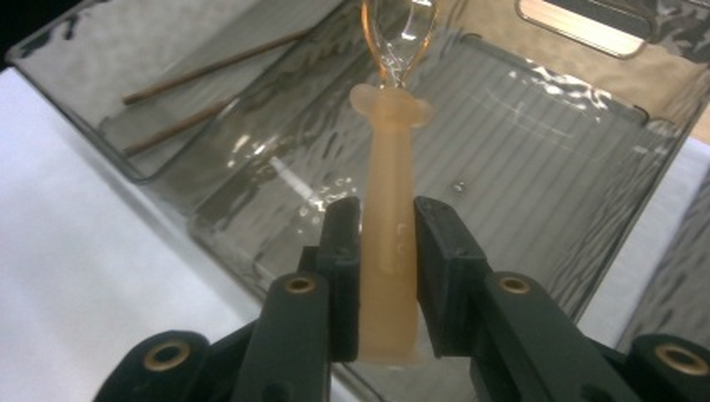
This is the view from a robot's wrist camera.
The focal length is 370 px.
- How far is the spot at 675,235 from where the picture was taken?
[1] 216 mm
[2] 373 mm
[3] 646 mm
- 1
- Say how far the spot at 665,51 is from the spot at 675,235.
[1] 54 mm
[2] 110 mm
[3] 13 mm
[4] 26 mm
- 2
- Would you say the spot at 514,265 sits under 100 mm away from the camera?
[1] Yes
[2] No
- 2
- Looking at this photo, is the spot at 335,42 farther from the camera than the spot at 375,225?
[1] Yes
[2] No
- 1
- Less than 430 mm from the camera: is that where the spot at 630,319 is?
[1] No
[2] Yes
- 2
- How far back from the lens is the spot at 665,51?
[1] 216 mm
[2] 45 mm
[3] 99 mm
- 1
